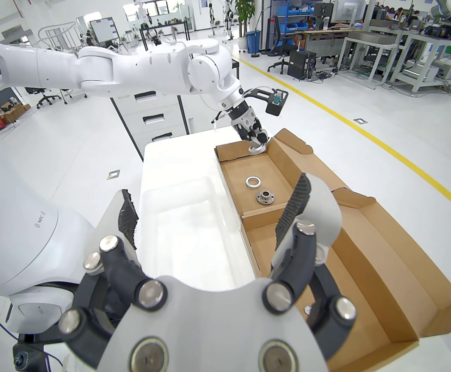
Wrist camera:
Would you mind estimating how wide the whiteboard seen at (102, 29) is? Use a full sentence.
The real width of the whiteboard seen at (102, 29) is roughly 0.54 m.
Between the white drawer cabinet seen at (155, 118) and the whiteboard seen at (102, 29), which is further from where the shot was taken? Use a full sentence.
Seen from the camera, of the whiteboard seen at (102, 29) and the white drawer cabinet seen at (155, 118) the further one is the whiteboard.
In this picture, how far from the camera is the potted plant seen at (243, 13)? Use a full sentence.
Looking through the camera, the potted plant seen at (243, 13) is about 4.44 m away.
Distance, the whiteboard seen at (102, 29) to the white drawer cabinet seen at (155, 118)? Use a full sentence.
Going straight from the whiteboard seen at (102, 29) to the white drawer cabinet seen at (155, 118) covers 5.22 m.
